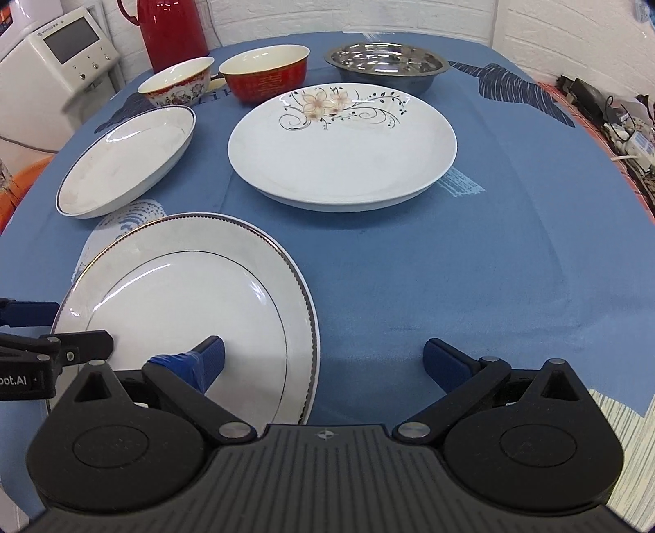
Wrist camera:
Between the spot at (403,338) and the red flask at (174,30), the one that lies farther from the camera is the red flask at (174,30).
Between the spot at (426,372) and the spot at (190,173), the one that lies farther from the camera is the spot at (190,173).
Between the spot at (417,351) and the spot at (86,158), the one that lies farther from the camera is the spot at (86,158).
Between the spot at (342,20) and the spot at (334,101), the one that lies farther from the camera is the spot at (342,20).
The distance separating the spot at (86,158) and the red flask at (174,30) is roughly 0.405 metres.
